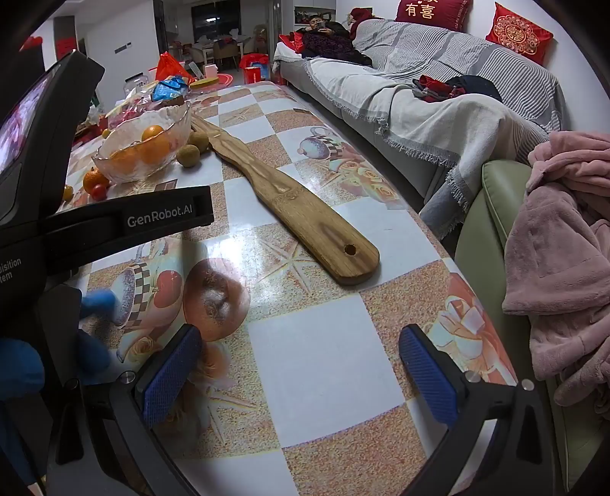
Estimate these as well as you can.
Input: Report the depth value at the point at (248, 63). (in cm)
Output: Approximately 200.6 centimeters
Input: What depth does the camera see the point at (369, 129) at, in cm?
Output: Approximately 93.3 centimeters
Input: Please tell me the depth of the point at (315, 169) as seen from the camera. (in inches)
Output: Approximately 7.4 inches
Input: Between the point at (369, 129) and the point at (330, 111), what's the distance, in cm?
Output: Approximately 54.7 centimeters
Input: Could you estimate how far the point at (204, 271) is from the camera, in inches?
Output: Approximately 5.4 inches
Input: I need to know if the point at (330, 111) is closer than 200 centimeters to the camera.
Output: Yes
